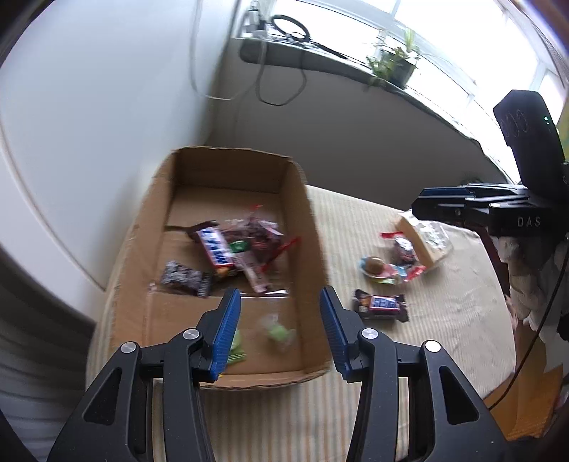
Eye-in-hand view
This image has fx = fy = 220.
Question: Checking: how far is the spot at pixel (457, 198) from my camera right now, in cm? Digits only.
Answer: 12.6

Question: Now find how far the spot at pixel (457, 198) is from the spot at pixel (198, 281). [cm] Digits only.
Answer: 25.4

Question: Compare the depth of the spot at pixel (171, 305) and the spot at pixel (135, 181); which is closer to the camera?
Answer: spot at pixel (171, 305)

